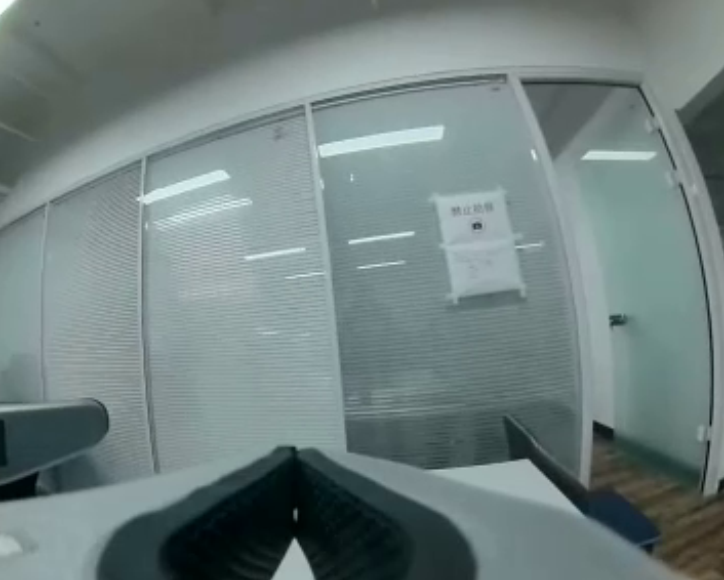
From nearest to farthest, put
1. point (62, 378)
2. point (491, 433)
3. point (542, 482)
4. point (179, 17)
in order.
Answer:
point (542, 482) < point (491, 433) < point (62, 378) < point (179, 17)

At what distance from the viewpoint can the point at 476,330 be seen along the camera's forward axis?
1397 millimetres

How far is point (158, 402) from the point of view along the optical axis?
1.435m

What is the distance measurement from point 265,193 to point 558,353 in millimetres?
1628

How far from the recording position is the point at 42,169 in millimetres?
1752

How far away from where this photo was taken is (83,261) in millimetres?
1596

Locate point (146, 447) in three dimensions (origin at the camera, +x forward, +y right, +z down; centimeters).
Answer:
(141.2, -122.0, 94.5)

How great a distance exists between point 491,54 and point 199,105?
5.928 feet

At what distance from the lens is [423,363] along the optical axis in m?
1.391

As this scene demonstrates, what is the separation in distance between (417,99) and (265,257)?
46.08 inches

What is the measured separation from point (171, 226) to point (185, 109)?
2.750ft

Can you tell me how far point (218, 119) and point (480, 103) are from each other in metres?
1.506

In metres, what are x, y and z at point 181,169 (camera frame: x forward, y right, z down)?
(1.611, -1.065, -0.756)

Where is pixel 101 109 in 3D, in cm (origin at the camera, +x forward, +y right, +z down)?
(174.9, -201.5, -151.7)

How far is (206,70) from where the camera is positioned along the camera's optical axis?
169.3cm

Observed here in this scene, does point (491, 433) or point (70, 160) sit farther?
point (70, 160)

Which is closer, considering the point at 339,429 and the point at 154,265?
the point at 339,429

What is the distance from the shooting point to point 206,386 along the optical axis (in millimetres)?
1430

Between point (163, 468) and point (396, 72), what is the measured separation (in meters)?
2.627

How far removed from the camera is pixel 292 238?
1.499 m

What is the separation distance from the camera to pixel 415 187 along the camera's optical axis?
1.493 m

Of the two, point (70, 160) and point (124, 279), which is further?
point (70, 160)

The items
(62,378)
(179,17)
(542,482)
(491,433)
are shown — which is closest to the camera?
(542,482)
